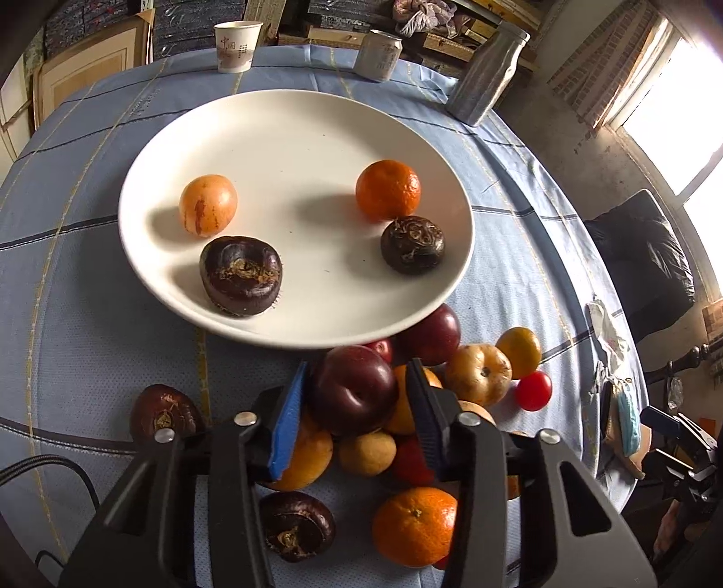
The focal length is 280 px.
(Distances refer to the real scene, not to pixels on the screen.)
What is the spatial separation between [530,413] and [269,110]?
355 mm

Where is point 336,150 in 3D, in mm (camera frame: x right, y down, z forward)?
(-19, -135, 228)

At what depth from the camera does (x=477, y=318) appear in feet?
0.659

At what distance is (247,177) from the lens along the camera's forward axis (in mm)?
186

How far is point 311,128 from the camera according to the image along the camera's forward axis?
0.231 meters

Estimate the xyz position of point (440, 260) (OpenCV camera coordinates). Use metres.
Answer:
(0.054, -0.025, 0.175)

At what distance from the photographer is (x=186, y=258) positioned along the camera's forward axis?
142 millimetres

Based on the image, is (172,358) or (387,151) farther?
(387,151)

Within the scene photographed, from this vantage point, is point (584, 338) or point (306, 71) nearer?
point (584, 338)

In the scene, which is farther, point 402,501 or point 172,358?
point 172,358

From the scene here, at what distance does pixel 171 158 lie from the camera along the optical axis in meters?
0.159

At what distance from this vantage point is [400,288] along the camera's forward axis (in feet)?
0.564

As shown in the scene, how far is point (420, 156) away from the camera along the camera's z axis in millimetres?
229

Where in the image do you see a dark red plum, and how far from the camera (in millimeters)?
(355,389), 104 millimeters

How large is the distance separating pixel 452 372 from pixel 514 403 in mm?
78

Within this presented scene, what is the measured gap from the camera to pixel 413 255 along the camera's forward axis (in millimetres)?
166

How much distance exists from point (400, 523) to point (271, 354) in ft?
0.369

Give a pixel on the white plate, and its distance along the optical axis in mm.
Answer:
[289,118], 224 mm

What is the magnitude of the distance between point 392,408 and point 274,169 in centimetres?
18.9
